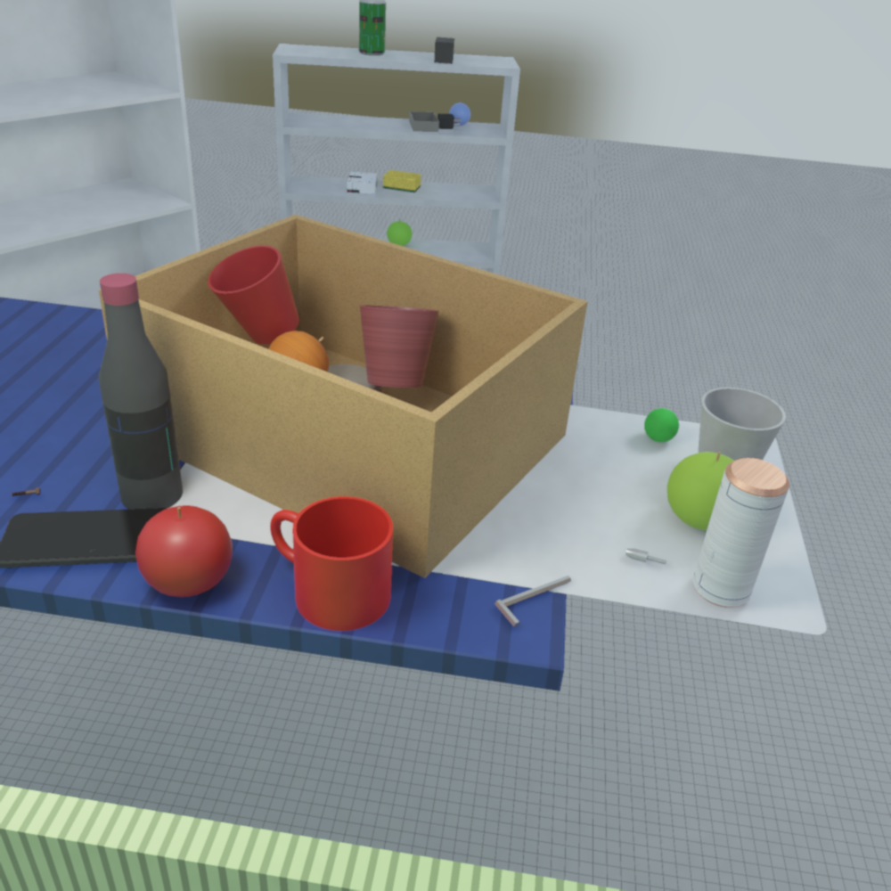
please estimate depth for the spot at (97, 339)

Approximately 113.1 cm

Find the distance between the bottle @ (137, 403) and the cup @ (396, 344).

Approximately 28.9 cm

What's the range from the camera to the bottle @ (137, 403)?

Approximately 77.7 cm

